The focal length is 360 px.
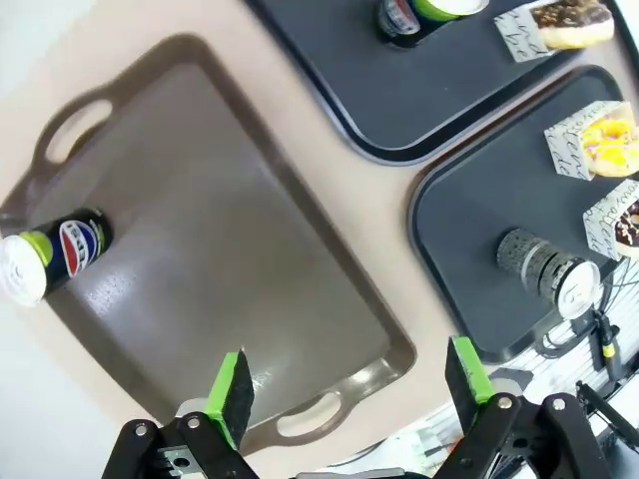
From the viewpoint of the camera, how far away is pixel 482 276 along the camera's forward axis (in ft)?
1.18

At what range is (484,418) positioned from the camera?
8.2 cm

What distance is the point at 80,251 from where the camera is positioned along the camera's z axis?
0.24 metres

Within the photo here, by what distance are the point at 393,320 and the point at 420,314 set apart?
42 millimetres

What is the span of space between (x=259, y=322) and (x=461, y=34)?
340mm

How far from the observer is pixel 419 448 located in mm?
592

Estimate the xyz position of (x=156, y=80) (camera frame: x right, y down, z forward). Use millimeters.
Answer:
(-140, -141, 268)

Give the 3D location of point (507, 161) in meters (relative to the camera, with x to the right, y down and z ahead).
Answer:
(0.189, -0.084, 0.324)

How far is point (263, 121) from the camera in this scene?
281 millimetres

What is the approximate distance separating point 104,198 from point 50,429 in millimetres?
390

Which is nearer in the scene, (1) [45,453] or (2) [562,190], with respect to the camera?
(2) [562,190]

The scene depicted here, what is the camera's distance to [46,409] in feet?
1.21

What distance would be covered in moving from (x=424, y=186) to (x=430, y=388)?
0.25 m

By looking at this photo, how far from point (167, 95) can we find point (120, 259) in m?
0.16

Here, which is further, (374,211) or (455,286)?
(455,286)

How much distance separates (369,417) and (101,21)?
0.52m

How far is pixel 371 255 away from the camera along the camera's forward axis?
1.116ft

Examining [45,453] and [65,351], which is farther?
[45,453]

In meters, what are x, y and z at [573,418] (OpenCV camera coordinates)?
(0.070, 0.048, 0.073)

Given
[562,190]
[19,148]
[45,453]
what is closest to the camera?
[19,148]

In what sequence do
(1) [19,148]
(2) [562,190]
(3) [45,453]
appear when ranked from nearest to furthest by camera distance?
(1) [19,148] → (2) [562,190] → (3) [45,453]

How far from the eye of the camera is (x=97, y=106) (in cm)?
26.7

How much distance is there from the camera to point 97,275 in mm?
314
